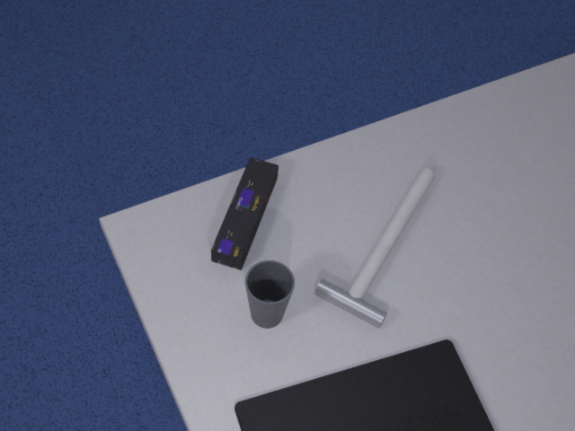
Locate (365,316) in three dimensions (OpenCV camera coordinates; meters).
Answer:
(0.115, 0.150, 1.248)

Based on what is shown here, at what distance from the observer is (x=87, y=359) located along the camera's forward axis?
2.17 metres

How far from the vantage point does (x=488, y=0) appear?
3.00 meters

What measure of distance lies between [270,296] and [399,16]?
1.90 m

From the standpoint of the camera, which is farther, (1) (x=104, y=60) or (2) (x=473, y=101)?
(1) (x=104, y=60)

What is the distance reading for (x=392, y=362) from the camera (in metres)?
1.22

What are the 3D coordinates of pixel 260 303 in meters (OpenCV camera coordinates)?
(-0.037, 0.121, 1.163)

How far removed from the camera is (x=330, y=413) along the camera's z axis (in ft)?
3.85

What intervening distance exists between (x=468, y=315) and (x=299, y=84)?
157.8 cm

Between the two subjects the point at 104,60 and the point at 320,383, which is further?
the point at 104,60

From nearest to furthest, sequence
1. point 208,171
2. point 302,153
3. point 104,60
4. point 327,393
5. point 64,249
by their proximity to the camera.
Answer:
point 327,393 → point 302,153 → point 64,249 → point 208,171 → point 104,60

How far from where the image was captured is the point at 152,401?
2122 mm

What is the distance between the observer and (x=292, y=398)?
1.18 metres

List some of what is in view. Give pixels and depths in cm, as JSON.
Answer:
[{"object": "box", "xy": [244, 214], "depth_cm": 131.2}, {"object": "cup", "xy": [269, 289], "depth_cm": 125.0}]

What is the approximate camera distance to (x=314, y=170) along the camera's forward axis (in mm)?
1414

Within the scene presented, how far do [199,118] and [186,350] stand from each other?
1.50 metres

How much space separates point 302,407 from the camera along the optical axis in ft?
3.85

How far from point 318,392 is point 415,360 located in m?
0.15
